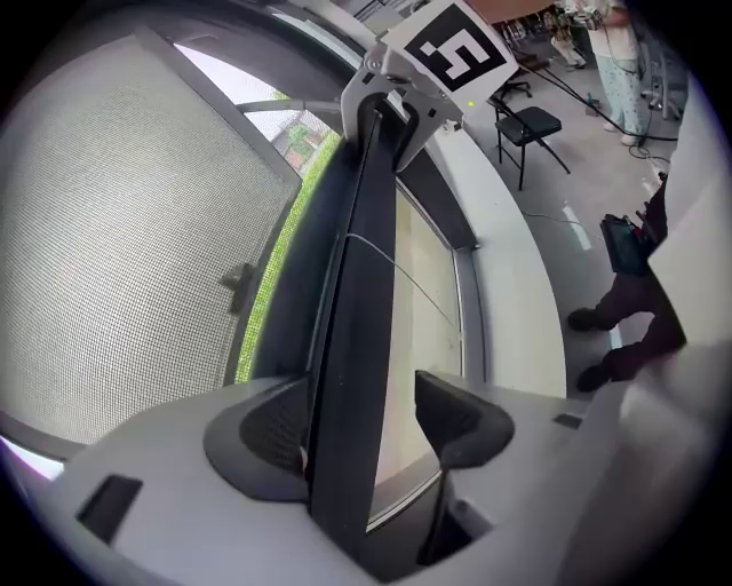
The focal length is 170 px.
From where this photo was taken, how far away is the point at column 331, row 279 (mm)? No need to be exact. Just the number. 111
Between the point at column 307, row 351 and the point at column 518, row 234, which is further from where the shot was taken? point at column 518, row 234
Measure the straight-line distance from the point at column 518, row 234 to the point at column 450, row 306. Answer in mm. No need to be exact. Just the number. 466
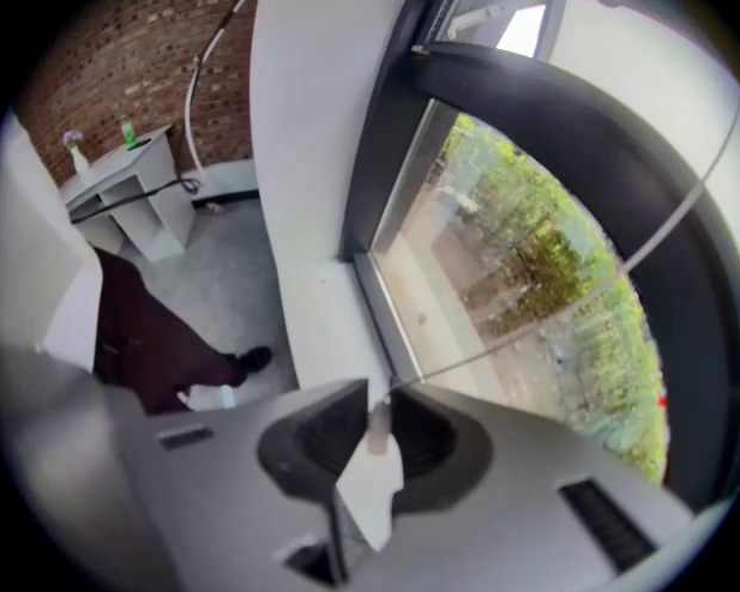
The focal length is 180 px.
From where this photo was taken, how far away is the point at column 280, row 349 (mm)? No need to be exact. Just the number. 882
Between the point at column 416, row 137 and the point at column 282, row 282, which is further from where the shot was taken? point at column 282, row 282
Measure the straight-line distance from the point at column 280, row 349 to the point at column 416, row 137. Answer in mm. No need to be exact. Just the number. 1039
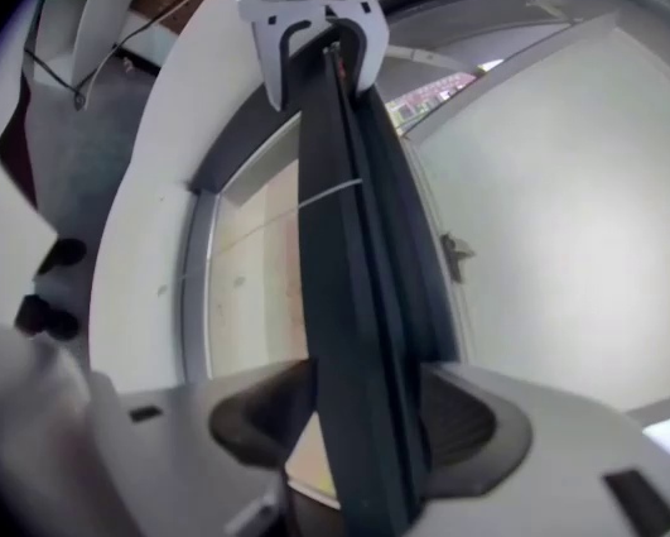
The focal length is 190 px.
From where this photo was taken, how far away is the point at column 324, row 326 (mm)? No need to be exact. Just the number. 134
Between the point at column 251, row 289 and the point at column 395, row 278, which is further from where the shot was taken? point at column 251, row 289
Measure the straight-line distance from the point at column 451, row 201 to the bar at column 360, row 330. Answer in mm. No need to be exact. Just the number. 431
